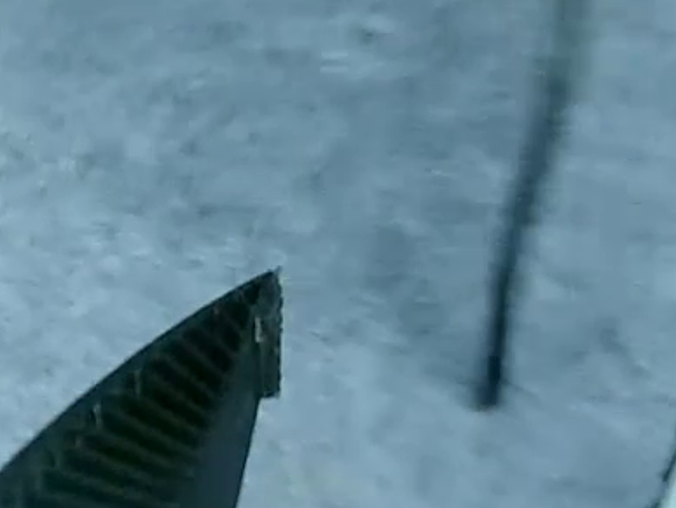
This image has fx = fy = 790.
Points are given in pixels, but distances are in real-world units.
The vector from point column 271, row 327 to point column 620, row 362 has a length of 9.9cm.
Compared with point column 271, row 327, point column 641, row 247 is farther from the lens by 5.4cm.
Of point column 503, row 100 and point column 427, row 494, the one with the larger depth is point column 427, row 494.
